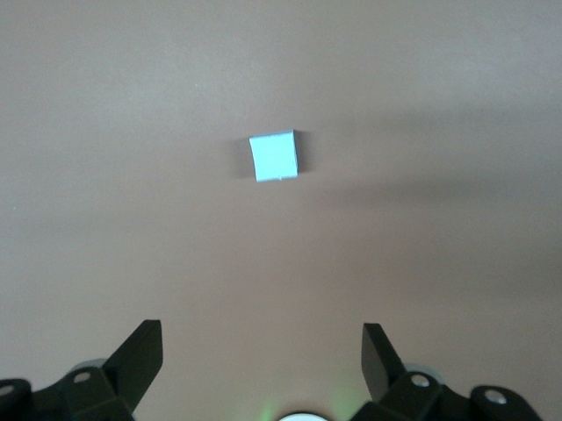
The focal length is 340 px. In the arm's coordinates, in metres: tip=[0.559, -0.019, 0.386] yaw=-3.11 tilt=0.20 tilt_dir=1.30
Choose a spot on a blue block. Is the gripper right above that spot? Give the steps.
Blue block: pixel (274, 155)
Going straight down, the gripper lands at: (291, 187)
Gap right in the image ~ -0.022 m
Gap up in the image ~ 0.054 m
Image right, in the arm's axes = (cos(yaw), sin(yaw)) = (cos(-3.11), sin(-3.11)) = (-1.000, -0.032)
Image up, in the arm's axes = (-sin(yaw), cos(yaw)) = (0.032, -1.000)
Move = gap right * image right + gap up * image up = -0.022 * (-1.000, -0.032) + 0.054 * (0.032, -1.000) = (0.024, -0.053) m
New position = tip + move = (0.559, -0.019) + (0.024, -0.053) = (0.583, -0.072) m
Length of the move = sqrt(0.024**2 + (-0.053)**2) = 0.058 m
Lined up (within 0.02 m)? 0.058 >= 0.02, so no
